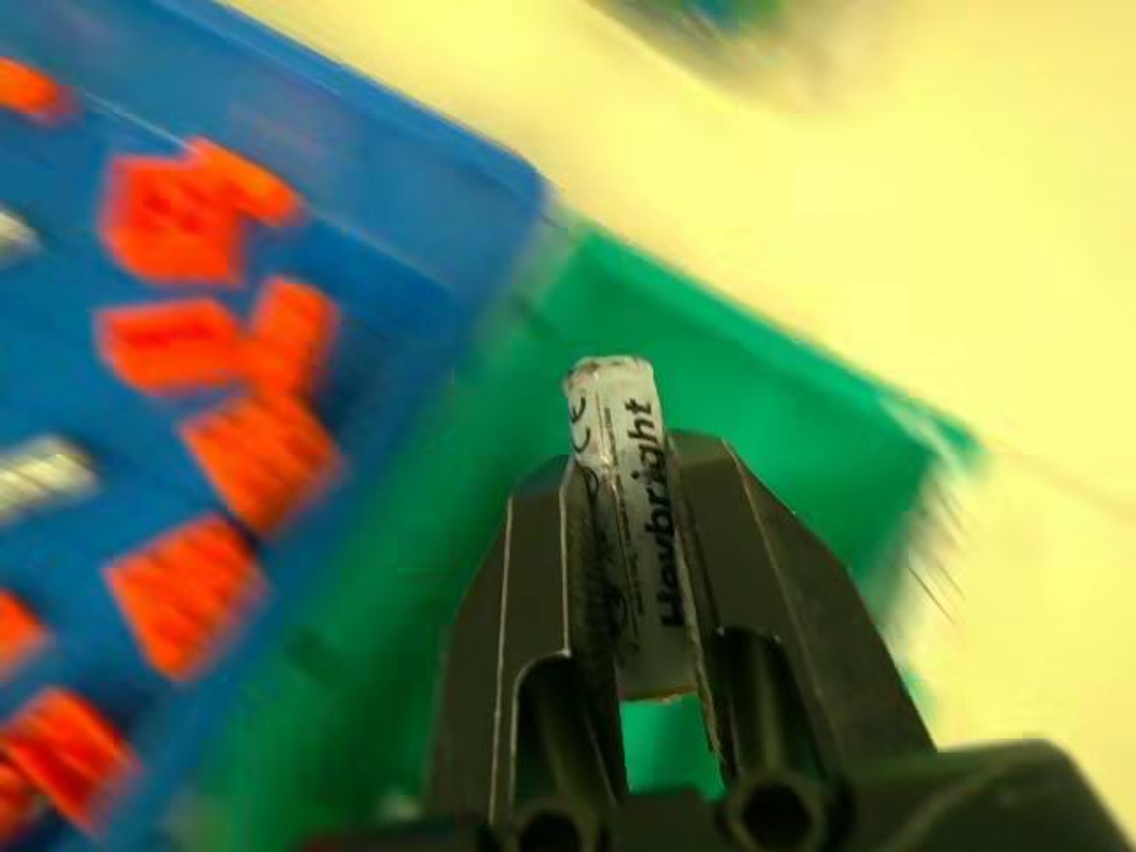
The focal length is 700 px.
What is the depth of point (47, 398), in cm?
19.0
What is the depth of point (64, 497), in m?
0.183
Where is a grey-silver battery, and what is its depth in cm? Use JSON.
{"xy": [613, 398], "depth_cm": 9.9}
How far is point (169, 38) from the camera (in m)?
0.208
